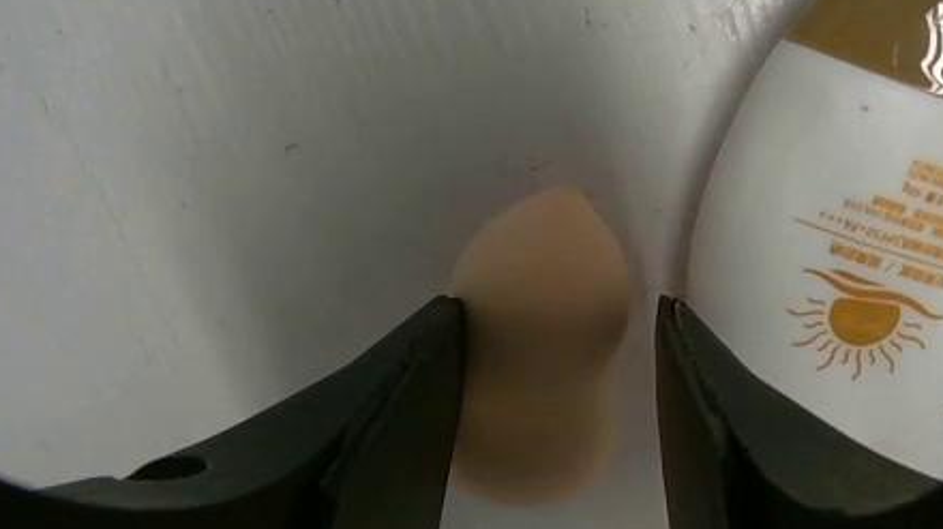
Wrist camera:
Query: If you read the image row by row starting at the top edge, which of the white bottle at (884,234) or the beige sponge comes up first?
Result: The white bottle
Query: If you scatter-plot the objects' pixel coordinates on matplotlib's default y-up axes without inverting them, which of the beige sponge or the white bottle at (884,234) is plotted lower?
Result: The white bottle
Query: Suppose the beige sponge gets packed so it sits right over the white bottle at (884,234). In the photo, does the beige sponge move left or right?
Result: Right
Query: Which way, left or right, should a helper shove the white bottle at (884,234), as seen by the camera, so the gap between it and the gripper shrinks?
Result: Left
